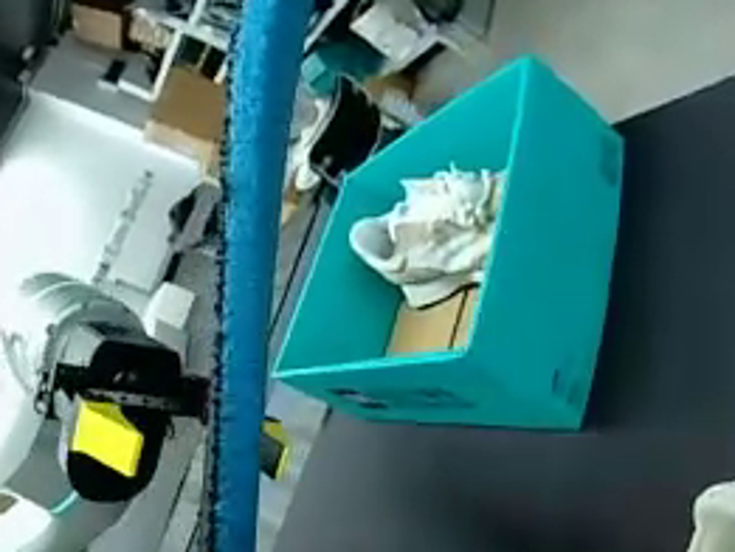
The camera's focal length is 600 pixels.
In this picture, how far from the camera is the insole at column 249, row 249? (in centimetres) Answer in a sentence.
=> The range from the camera to the insole at column 249, row 249 is 7.4 centimetres.
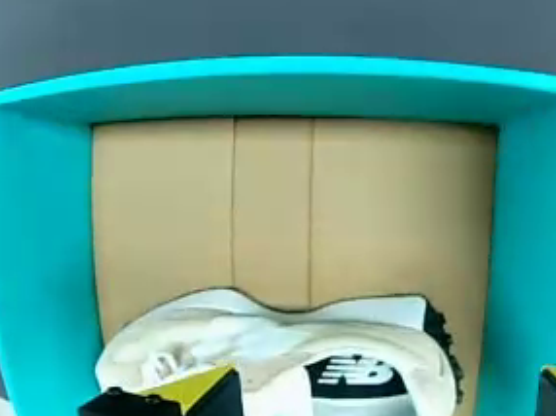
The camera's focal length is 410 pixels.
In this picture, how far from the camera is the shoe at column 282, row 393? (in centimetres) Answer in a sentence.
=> The range from the camera to the shoe at column 282, row 393 is 21.7 centimetres.
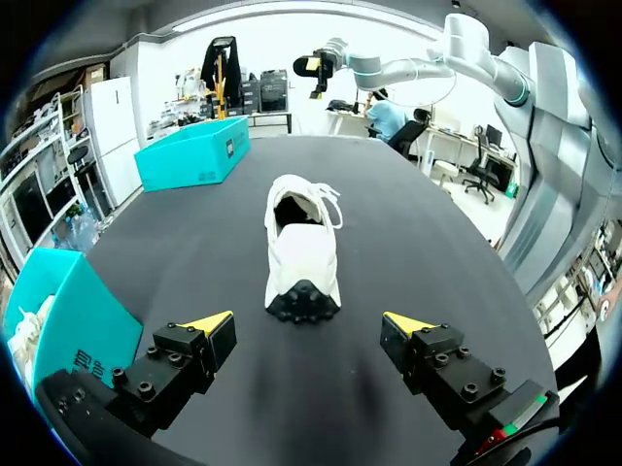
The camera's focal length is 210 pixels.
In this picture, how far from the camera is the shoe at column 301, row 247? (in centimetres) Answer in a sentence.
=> The range from the camera to the shoe at column 301, row 247 is 17.5 centimetres.
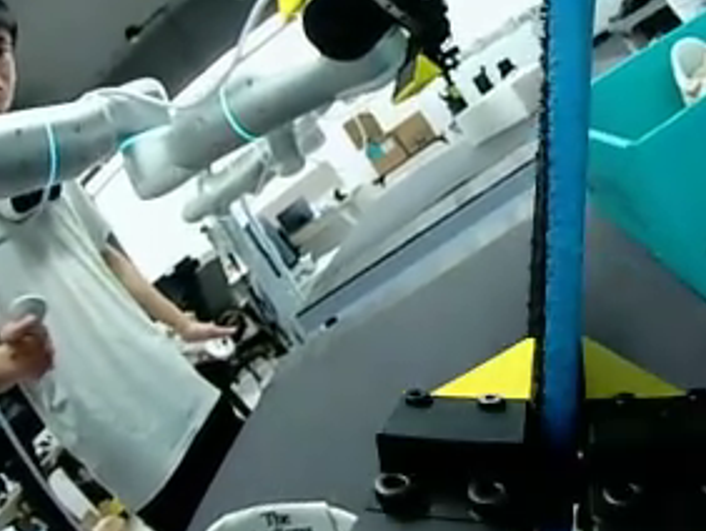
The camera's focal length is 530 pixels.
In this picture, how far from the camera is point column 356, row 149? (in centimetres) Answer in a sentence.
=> The range from the camera to point column 356, row 149 is 465.0 centimetres.
